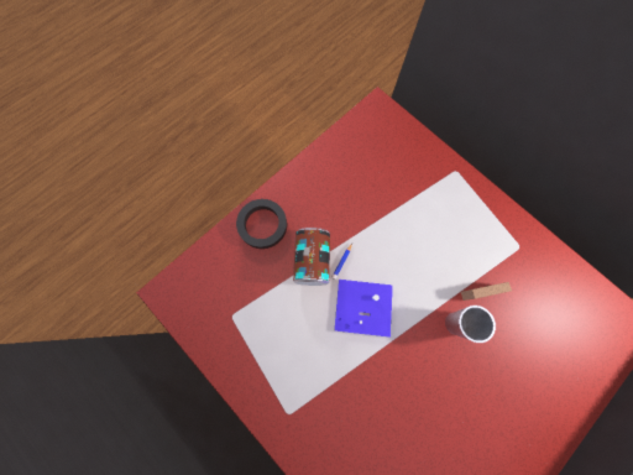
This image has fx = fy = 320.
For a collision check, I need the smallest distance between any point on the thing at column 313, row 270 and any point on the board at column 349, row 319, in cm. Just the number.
2.7
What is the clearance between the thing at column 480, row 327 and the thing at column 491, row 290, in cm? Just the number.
2.4
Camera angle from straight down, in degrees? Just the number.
15
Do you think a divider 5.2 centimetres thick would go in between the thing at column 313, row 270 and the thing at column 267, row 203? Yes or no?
no
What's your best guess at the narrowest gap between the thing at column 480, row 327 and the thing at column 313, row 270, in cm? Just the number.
25.2
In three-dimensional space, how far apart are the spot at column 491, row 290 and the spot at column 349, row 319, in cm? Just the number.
29.2
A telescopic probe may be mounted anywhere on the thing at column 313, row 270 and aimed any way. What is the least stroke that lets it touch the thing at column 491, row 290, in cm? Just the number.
28.6
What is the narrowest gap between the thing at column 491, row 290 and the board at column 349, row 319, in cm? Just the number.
14.9
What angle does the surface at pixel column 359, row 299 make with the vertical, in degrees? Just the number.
90
